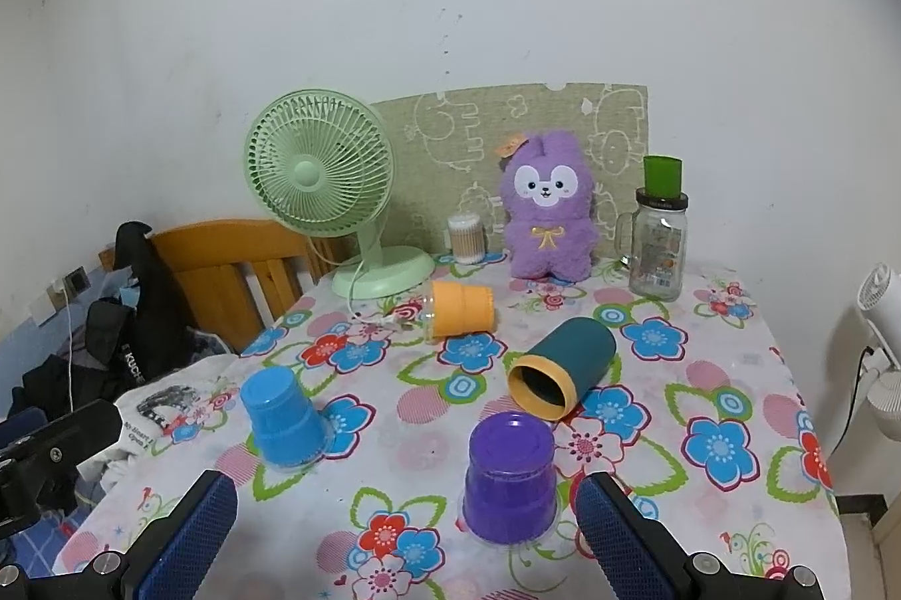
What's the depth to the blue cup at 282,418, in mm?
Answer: 337 millimetres
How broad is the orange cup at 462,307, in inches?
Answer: 3 inches
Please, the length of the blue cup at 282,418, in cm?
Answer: 10 centimetres
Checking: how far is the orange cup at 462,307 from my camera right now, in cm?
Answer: 46 centimetres
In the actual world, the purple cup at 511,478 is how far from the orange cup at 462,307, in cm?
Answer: 26 centimetres
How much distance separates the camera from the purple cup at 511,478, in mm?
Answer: 229 millimetres
